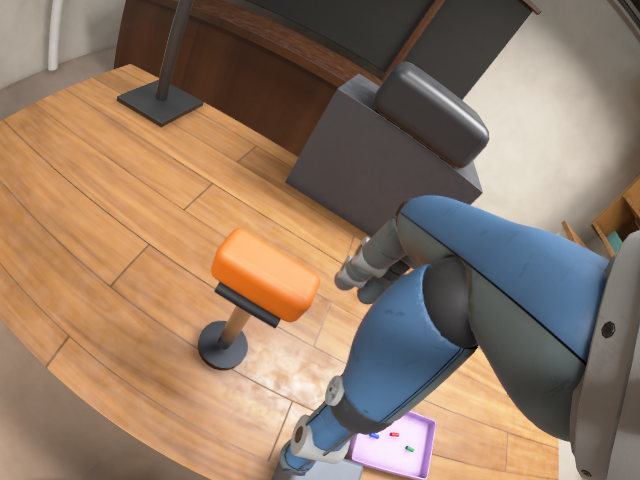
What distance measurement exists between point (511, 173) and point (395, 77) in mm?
2845

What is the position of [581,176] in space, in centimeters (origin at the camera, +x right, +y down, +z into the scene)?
(287.5, -69.8, 245.9)

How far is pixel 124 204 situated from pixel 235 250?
0.503 meters

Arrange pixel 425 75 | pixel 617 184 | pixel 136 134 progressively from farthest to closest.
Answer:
1. pixel 617 184
2. pixel 136 134
3. pixel 425 75

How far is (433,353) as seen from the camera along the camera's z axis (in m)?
0.106

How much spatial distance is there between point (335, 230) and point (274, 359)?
18.34 inches

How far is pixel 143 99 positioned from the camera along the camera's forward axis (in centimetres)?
88.4

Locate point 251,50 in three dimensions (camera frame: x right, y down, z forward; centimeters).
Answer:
(-44.2, -122.2, 168.4)

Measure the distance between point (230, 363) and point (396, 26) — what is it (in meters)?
2.630

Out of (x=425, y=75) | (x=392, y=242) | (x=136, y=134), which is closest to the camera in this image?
(x=392, y=242)

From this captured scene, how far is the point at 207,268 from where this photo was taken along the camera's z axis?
0.665 metres

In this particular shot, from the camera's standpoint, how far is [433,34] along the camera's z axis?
199.8cm

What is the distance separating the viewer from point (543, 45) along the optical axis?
1.881 metres

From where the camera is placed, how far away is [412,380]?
11.2 cm

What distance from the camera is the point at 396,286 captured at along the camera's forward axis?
0.408 feet

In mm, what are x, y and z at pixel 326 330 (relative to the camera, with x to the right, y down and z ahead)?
(16, 217, 713)

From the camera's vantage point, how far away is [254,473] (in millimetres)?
439

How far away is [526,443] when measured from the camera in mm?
746

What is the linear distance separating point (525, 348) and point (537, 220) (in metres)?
3.848

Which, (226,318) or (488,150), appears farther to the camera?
(488,150)

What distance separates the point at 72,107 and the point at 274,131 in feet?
4.689

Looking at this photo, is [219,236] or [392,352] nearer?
[392,352]

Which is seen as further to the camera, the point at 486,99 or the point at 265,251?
the point at 486,99
